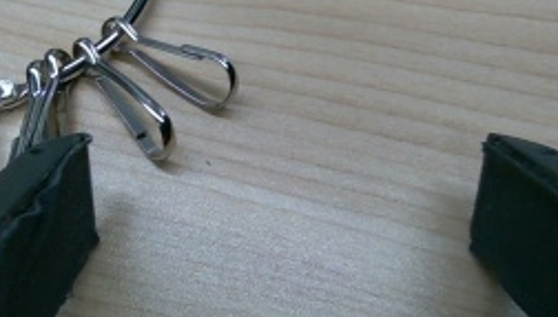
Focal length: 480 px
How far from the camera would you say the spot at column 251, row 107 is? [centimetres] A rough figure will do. That's 12cm.
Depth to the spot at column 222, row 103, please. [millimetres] That's 114mm.
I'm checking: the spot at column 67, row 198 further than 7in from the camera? No.
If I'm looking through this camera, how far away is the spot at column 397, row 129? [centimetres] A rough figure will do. Maybe 12cm.
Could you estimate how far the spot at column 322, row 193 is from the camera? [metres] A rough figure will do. 0.11m, roughly.
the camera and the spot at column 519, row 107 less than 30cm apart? Yes.
